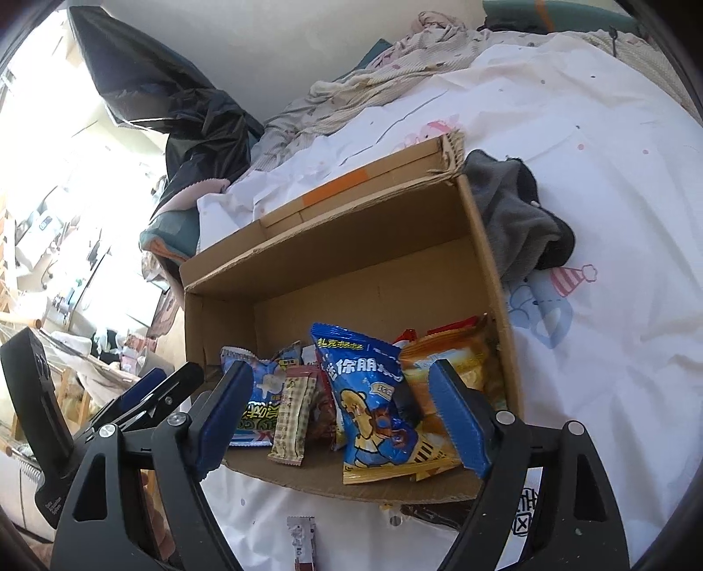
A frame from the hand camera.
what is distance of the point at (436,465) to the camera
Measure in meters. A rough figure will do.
0.13m.
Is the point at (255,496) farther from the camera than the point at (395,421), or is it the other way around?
The point at (255,496).
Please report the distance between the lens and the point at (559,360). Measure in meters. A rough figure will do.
0.17m.
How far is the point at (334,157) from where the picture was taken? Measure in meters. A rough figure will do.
0.60m.
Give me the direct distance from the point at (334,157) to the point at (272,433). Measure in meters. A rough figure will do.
0.59m.
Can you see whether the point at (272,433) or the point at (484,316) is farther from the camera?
The point at (272,433).
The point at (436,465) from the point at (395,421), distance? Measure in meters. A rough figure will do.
0.05m.
